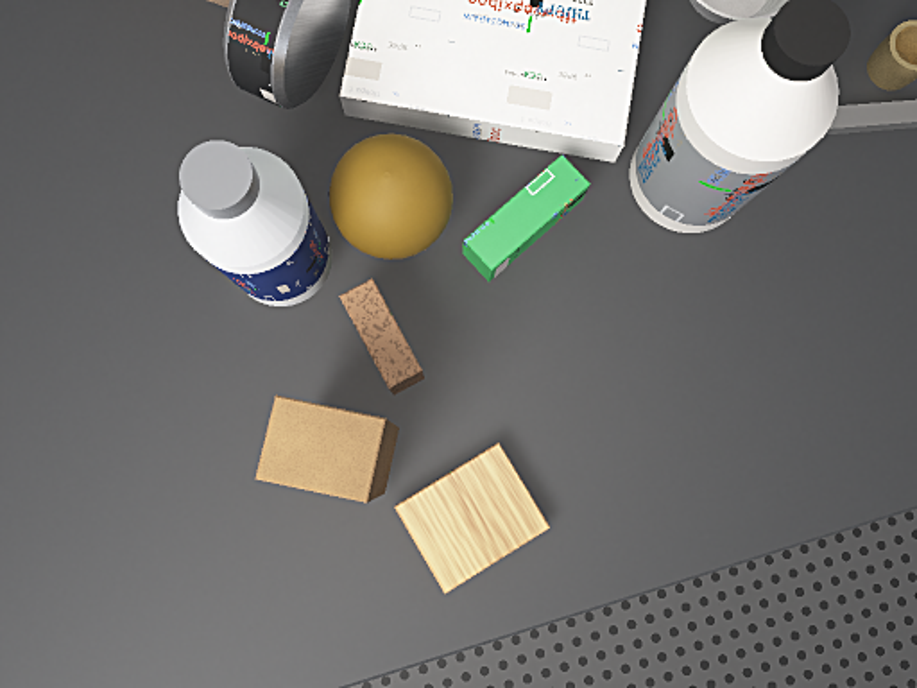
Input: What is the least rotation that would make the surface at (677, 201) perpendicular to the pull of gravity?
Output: around 90°
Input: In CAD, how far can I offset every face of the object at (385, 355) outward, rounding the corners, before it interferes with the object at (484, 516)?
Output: around 2.0 in
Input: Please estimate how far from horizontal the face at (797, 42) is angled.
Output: around 0°
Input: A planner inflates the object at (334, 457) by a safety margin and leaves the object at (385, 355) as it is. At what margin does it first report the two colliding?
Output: around 0.7 in
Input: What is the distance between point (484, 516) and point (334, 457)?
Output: around 4.6 in
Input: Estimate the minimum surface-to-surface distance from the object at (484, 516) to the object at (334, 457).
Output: around 0.3 in
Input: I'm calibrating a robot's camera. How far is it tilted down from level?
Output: around 81°
